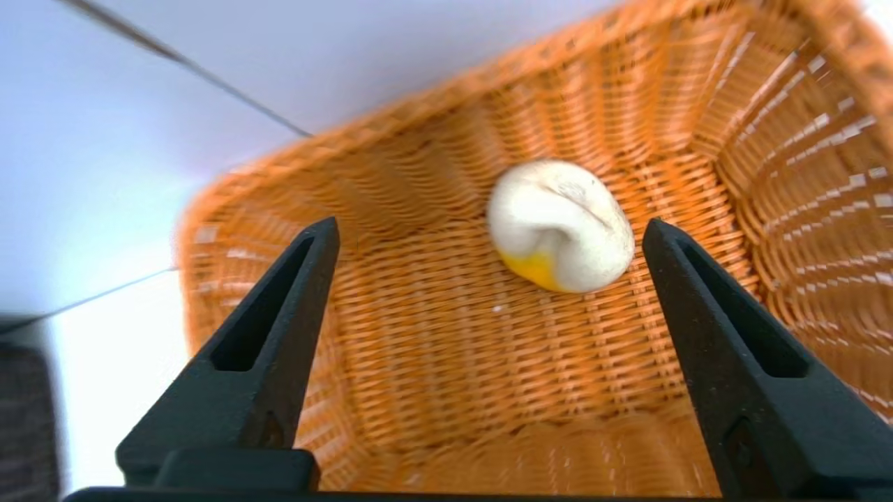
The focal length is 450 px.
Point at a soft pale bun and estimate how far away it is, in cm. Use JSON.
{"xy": [560, 224], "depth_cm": 19.1}
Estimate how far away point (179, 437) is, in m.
0.07
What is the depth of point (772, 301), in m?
0.21
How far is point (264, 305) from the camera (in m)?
0.10
